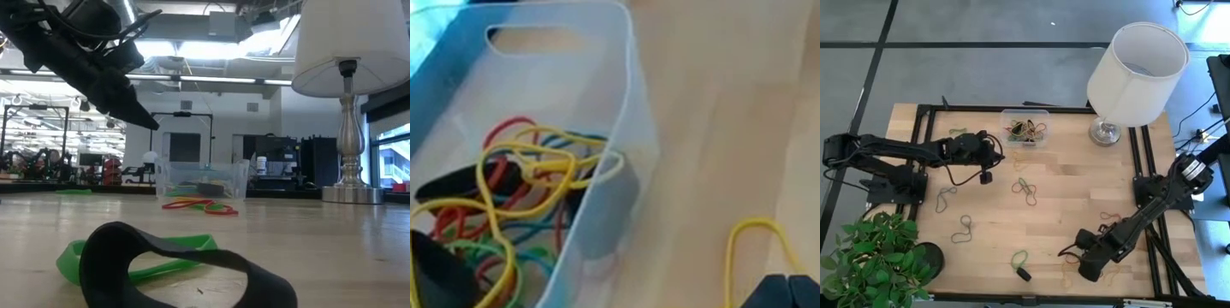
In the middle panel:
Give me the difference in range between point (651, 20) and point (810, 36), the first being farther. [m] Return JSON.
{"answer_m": 0.064}
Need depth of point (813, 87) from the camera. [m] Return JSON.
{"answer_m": 0.300}
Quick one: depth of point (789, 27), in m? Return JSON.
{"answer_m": 0.344}
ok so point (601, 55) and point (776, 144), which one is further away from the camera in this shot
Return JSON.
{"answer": "point (601, 55)"}
